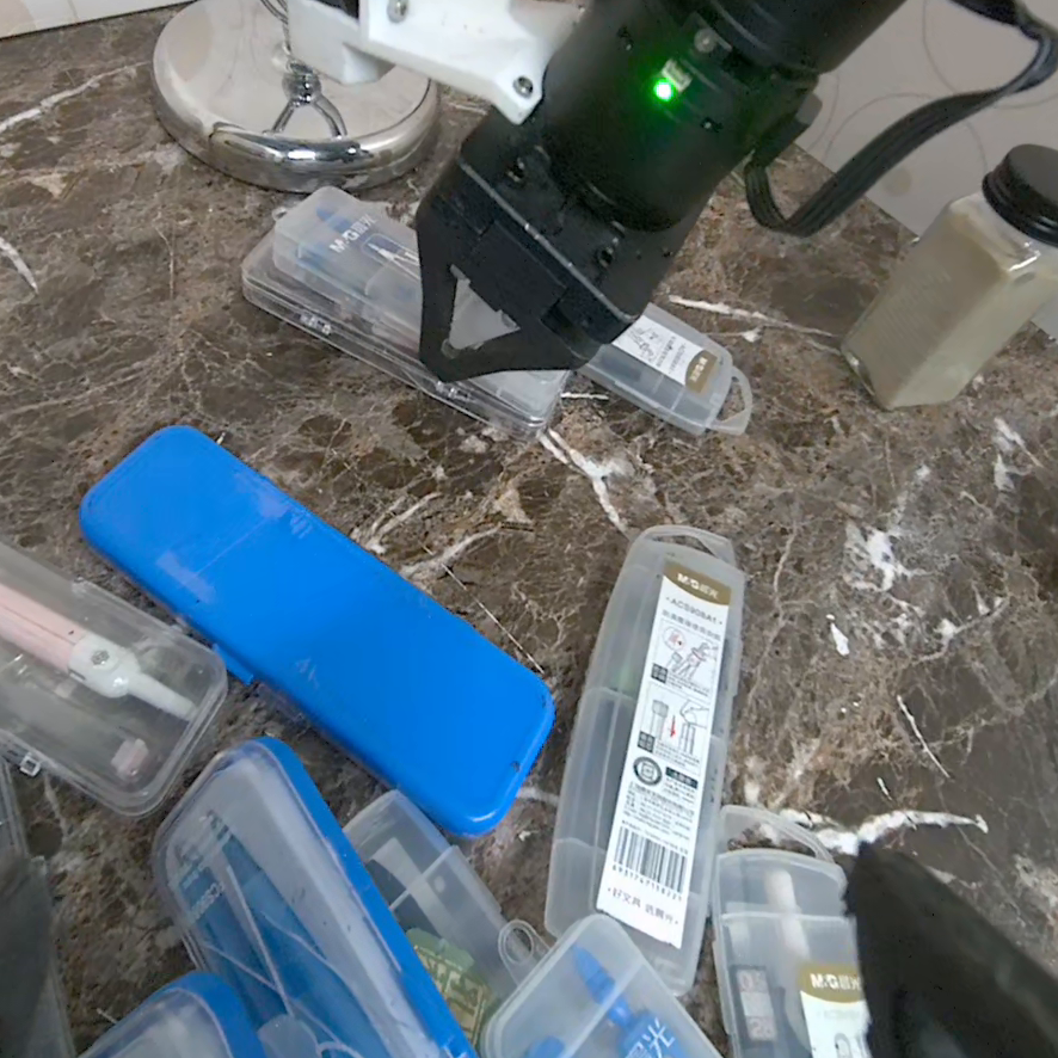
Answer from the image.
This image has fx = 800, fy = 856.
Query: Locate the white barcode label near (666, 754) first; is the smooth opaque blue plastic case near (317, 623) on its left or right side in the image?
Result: left
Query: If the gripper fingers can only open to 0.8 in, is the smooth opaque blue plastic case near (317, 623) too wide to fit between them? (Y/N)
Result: Y
